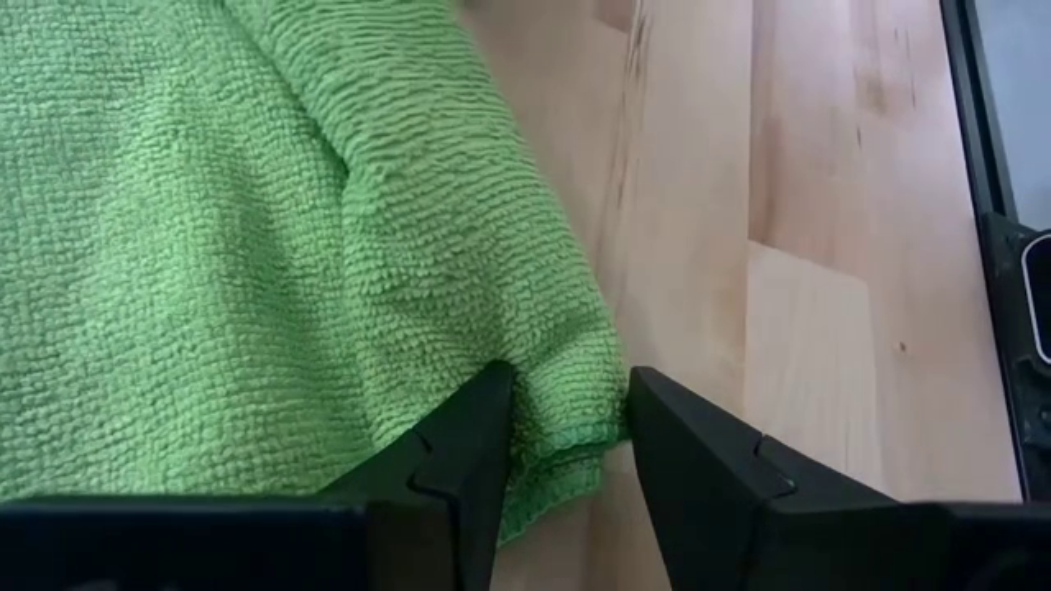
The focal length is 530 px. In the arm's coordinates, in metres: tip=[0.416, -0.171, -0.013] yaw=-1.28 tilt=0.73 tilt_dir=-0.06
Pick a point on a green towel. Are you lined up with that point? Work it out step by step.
Green towel: pixel (286, 238)
Going straight down, the gripper lands at: (579, 393)
Error right in the image: about -0.061 m
Error up in the image: about 0.029 m
Image right, in the arm's axes = (cos(yaw), sin(yaw)) = (cos(-1.28), sin(-1.28)) = (0.287, -0.958)
Image up, in the arm's axes = (-sin(yaw), cos(yaw)) = (0.958, 0.287)
Move = error right * image right + error up * image up = -0.061 * (0.287, -0.958) + 0.029 * (0.958, 0.287) = (0.010, 0.067) m
Target = tip + move = (0.416, -0.171) + (0.010, 0.067) = (0.426, -0.104) m
Distance to move = sqrt(0.010^2 + 0.067^2) = 0.068 m
Lined up (within 0.02 m)? 0.068 >= 0.02, so no
